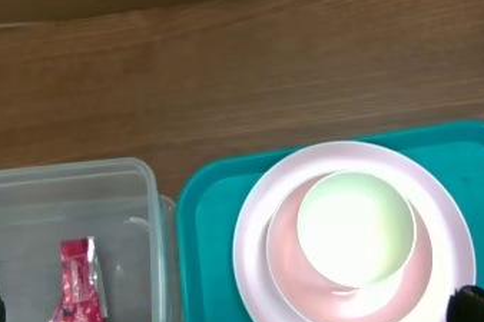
1. sideways offset the pink plate near column 261, row 268 vs gripper
From here, 27 millimeters to the right.
2. In the gripper's camera frame: up or down to point at the red snack wrapper near column 78, row 319?
Head down to aim at the red snack wrapper near column 78, row 319.
3. Teleop check — nudging the hand 430 millimeters forward, would it still be short of the pink plate near column 261, row 268?
No.
4. Find the left/right offset of the red snack wrapper near column 78, row 319 relative to the tips of the gripper.
That's 118 millimeters to the left.
